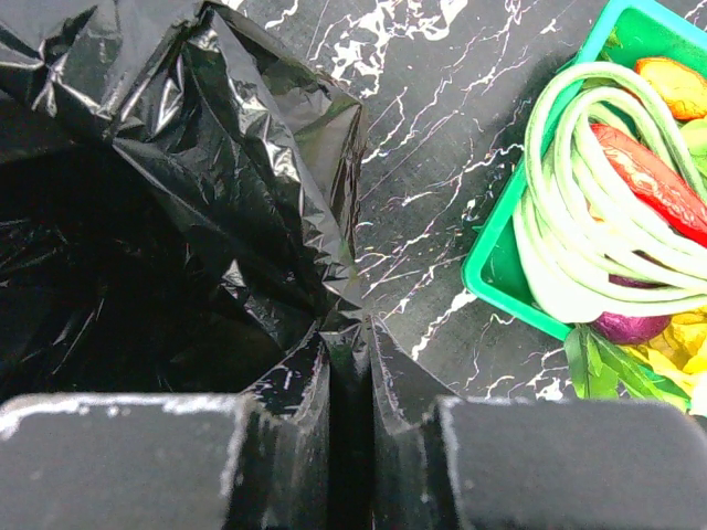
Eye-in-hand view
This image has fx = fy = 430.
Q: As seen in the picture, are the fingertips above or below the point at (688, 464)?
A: above
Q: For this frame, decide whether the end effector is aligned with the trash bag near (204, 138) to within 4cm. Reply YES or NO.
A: NO
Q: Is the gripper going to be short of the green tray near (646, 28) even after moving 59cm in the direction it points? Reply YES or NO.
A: NO
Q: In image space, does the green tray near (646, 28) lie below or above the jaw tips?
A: above
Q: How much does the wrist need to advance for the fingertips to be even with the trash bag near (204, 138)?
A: 0.6cm
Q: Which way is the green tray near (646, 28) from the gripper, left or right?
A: right
